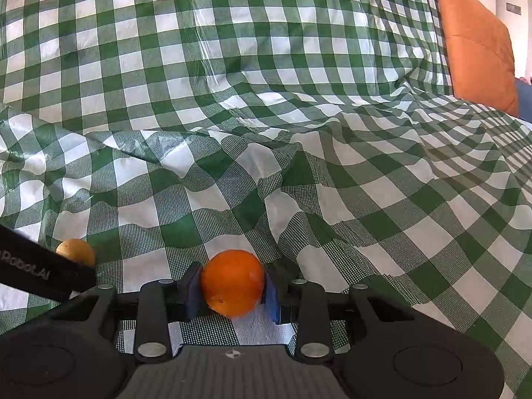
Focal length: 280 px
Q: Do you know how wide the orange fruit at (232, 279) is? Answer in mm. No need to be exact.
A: 30 mm
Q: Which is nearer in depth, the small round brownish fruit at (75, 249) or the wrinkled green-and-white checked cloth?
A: the small round brownish fruit
